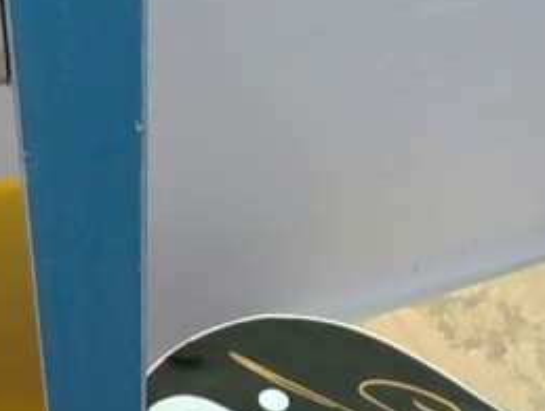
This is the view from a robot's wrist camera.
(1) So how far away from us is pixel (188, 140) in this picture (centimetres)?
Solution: 54.1 centimeters.
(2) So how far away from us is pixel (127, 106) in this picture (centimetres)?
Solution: 7.9 centimeters.
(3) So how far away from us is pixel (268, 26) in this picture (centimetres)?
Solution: 53.6 centimeters.
